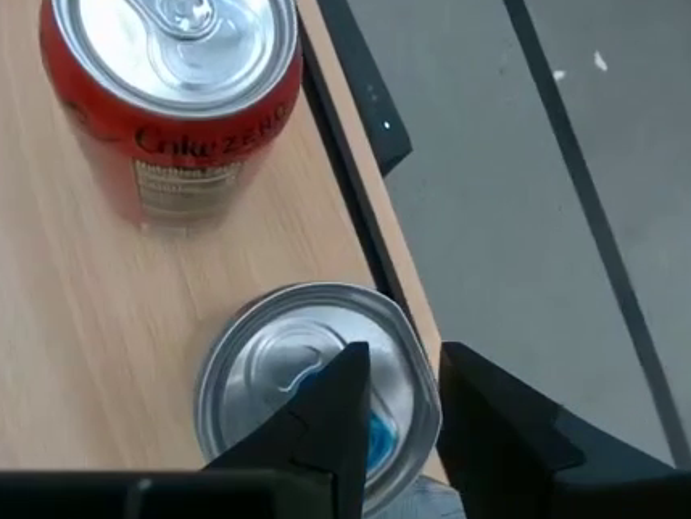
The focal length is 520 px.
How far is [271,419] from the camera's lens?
7.1cm

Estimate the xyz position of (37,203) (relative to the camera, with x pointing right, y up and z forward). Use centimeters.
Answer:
(-12.9, 2.3, 22.2)

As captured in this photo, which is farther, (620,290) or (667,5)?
(667,5)

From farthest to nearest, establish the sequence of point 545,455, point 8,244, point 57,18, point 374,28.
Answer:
point 374,28 > point 8,244 > point 57,18 > point 545,455

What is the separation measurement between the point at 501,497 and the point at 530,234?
143.0cm

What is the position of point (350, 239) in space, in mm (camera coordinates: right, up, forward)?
(3, 10, 265)

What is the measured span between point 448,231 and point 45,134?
1.17m

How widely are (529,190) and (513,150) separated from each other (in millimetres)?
120

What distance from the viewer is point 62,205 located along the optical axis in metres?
0.23

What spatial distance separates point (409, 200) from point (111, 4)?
3.958 ft

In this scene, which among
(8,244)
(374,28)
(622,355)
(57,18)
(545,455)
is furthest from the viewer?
(622,355)

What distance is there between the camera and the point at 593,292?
146.3cm

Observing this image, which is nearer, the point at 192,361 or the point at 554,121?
the point at 192,361

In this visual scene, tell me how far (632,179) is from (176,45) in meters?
1.72

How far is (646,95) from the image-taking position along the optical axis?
1624mm

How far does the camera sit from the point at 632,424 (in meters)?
1.47

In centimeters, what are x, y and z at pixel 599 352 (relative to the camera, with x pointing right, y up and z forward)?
(72.6, -26.4, 145.1)

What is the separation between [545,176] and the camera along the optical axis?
145.7 cm

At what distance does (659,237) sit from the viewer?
157.6cm

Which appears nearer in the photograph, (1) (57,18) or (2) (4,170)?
(1) (57,18)

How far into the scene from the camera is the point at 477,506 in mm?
83

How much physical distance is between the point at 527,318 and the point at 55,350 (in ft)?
4.31

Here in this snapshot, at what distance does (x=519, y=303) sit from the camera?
1372 millimetres
